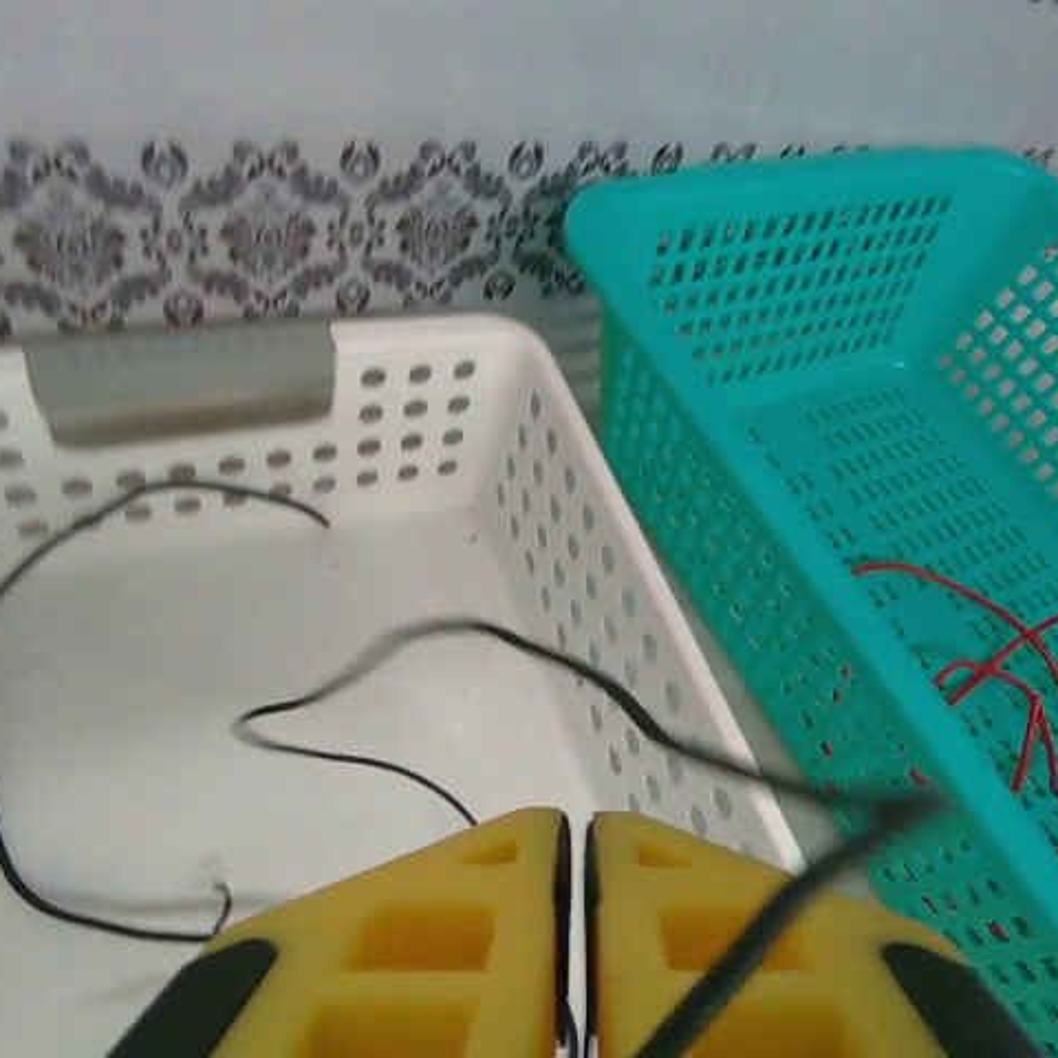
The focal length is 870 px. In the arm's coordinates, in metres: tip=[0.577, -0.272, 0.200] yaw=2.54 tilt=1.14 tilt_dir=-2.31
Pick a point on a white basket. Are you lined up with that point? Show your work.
White basket: pixel (457, 472)
Spot straight below the gripper: below the image
Error right in the image ≈ -0.004 m
Error up in the image ≈ 0.181 m
Image right, in the arm's axes = (cos(yaw), sin(yaw)) = (cos(2.54), sin(2.54)) = (-0.824, 0.566)
Image up, in the arm's axes = (-sin(yaw), cos(yaw)) = (-0.566, -0.824)
Move = error right × image right + error up × image up = -0.004 × (-0.824, 0.566) + 0.181 × (-0.566, -0.824) = (-0.099, -0.151) m
New position = tip + move = (0.577, -0.272) + (-0.099, -0.151) = (0.478, -0.423) m
Length of the move = √((-0.099)² + (-0.151)²) = 0.181 m
Lined up (within 0.02 m)? 0.181 ≥ 0.02, so no
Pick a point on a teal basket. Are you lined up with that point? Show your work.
Teal basket: pixel (898, 353)
Spot straight below the gripper: below the image
Error right in the image ≈ 0.211 m
Error up in the image ≈ 0.317 m
Image right, in the arm's axes = (cos(yaw), sin(yaw)) = (cos(2.54), sin(2.54)) = (-0.824, 0.566)
Image up, in the arm's axes = (-sin(yaw), cos(yaw)) = (-0.566, -0.824)
Move = error right × image right + error up × image up = 0.211 × (-0.824, 0.566) + 0.317 × (-0.566, -0.824) = (-0.353, -0.142) m
New position = tip + move = (0.577, -0.272) + (-0.353, -0.142) = (0.224, -0.414) m
Length of the move = √((-0.353)² + (-0.142)²) = 0.380 m
Lined up (within 0.02 m)? 0.380 ≥ 0.02, so no
